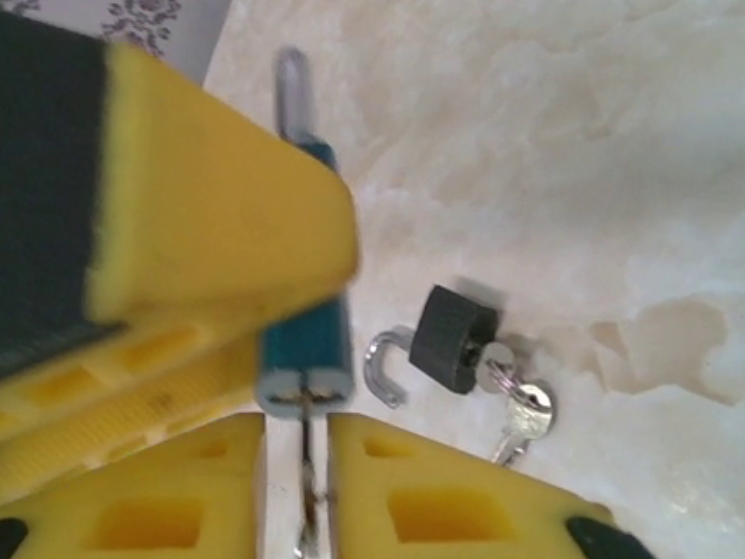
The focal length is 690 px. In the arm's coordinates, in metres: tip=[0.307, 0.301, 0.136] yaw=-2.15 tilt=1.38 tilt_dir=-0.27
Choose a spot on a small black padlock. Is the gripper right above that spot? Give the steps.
Small black padlock: at (453, 340)
Going straight down, the gripper lands at: (297, 447)
Error right in the image ≈ -0.069 m (as if seen from straight overhead; perspective puts the point's pixel right of the landing spot)
Error up in the image ≈ 0.087 m
Image right, in the arm's axes = (cos(yaw), sin(yaw)) = (cos(-2.15), sin(-2.15)) = (-0.547, -0.837)
Image up, in the arm's axes = (-sin(yaw), cos(yaw)) = (0.837, -0.547)
Move = error right × image right + error up × image up = -0.069 × (-0.547, -0.837) + 0.087 × (0.837, -0.547) = (0.111, 0.010) m
New position = tip + move = (0.307, 0.301) + (0.111, 0.010) = (0.418, 0.311) m
Distance to move = √(0.111² + 0.010²) = 0.111 m
Lined up (within 0.02 m)? 0.111 ≥ 0.02, so no
